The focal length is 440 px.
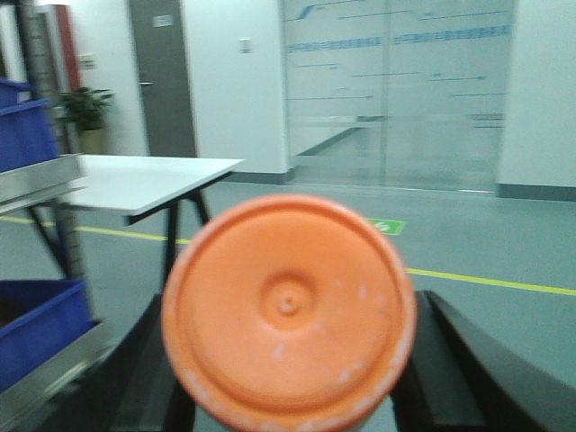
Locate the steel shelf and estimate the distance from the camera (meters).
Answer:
(37, 175), 0.994 meters

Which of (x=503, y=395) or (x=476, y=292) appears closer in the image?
(x=503, y=395)

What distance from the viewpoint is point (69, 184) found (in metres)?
1.043

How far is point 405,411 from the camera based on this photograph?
84 mm

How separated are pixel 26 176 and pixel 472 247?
2.141m

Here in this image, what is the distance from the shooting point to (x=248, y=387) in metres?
0.074

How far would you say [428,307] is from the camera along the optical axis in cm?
9.5

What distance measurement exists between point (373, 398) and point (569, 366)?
1.717m

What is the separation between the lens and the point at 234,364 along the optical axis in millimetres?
76

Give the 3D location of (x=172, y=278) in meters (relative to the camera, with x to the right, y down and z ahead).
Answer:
(-0.022, 0.015, 0.085)

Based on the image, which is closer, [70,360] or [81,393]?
[81,393]

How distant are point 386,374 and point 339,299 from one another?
0.015 metres

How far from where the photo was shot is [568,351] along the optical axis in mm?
1532

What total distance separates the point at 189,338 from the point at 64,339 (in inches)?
43.95

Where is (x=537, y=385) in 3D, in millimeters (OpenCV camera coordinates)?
(38, 28, 69)

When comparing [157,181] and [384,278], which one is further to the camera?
[157,181]

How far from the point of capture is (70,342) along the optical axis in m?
1.041

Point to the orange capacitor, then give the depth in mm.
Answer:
(288, 310), 82 mm

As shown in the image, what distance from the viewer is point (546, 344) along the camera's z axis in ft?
5.244
